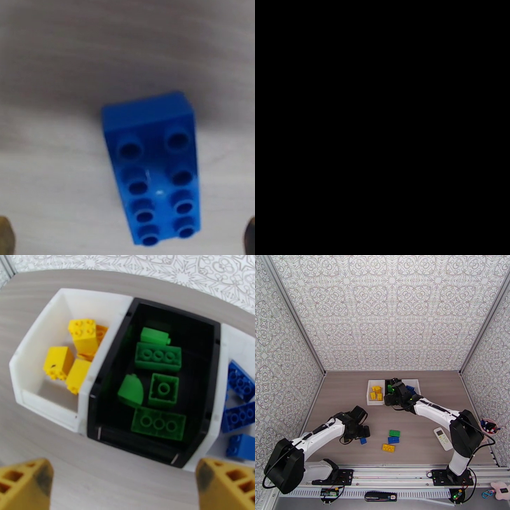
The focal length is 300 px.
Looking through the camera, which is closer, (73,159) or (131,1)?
(131,1)

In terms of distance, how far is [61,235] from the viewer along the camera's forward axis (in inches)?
5.84

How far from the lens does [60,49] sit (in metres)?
0.10

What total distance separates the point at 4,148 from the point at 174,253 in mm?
114

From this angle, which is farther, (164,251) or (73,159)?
(164,251)

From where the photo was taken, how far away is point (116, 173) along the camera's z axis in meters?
0.11

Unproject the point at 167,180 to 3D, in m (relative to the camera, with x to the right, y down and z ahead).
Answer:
(0.015, 0.020, 0.110)

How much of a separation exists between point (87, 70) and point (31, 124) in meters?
0.03

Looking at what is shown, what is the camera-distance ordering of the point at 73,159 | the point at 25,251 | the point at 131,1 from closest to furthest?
the point at 131,1 → the point at 73,159 → the point at 25,251

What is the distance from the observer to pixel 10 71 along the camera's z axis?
0.10 metres

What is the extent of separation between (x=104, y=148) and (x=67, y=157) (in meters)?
0.02

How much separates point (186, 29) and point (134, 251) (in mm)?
124

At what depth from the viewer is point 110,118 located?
0.11 metres

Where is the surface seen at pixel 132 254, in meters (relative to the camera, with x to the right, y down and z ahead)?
(0.003, 0.075, 0.161)

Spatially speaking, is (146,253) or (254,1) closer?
(254,1)

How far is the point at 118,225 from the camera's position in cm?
14.7

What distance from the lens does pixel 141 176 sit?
0.10 meters

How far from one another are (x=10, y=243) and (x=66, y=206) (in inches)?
1.82

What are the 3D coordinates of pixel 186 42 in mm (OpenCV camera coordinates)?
(22, -31, 105)

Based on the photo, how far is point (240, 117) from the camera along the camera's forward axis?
12.2cm

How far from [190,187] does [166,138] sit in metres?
0.03

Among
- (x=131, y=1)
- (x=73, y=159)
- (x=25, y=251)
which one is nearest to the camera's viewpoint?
(x=131, y=1)

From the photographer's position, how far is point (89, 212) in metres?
0.14
